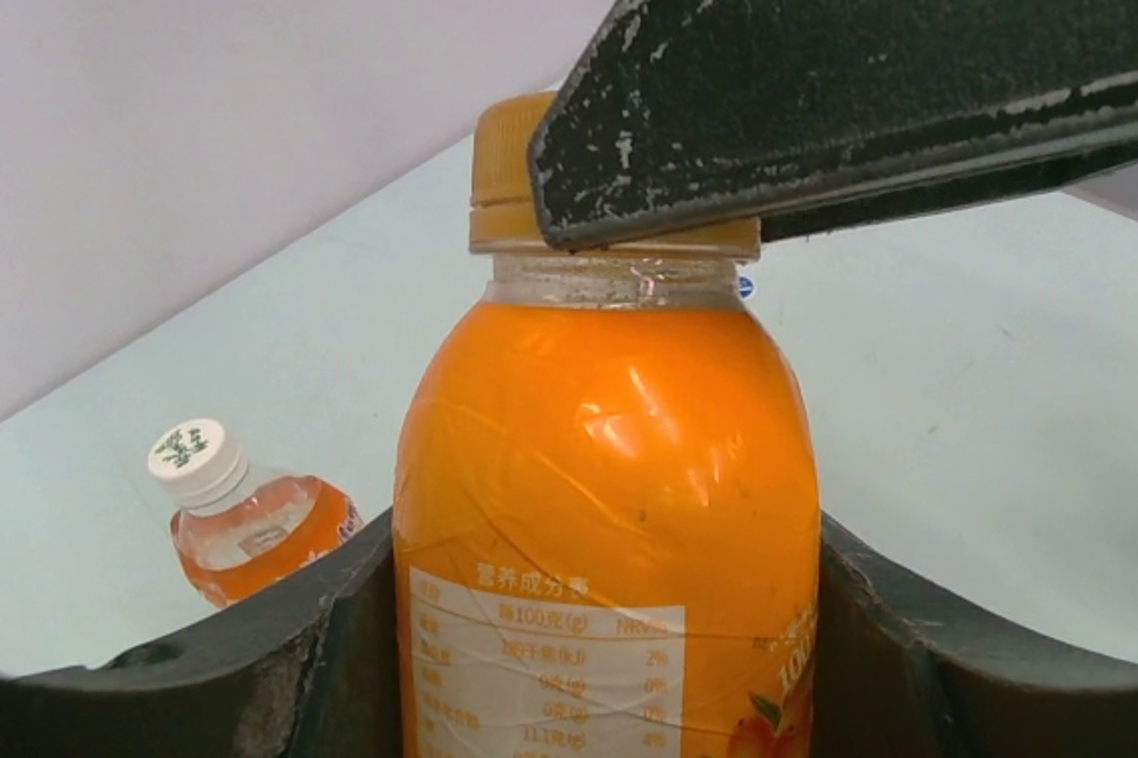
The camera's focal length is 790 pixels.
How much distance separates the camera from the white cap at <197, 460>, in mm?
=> Roughly 276 millimetres.
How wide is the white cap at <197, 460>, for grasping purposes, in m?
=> That'd be about 0.027 metres.
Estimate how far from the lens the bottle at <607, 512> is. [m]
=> About 0.086 metres from the camera.
